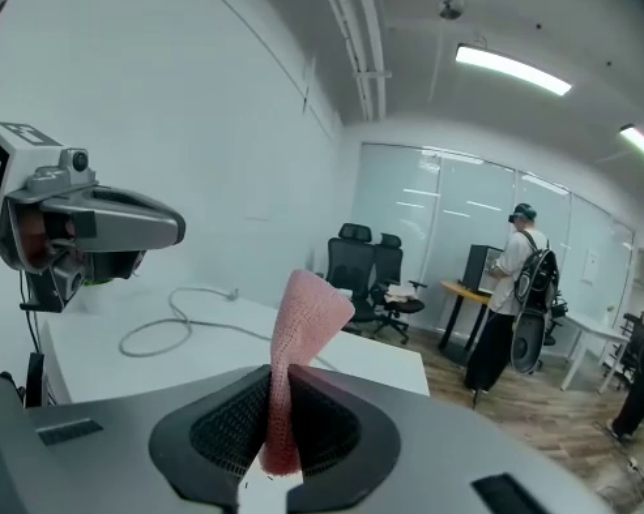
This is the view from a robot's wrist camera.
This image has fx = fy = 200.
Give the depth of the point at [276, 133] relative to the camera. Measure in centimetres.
roughly 117.8 centimetres
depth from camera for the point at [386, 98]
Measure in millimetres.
roughly 2440 millimetres
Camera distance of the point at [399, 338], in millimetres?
roughly 2220 millimetres
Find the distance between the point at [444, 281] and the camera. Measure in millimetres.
roughly 2484 millimetres
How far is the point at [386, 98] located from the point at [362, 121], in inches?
roughly 20.8 inches
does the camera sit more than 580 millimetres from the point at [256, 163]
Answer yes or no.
yes
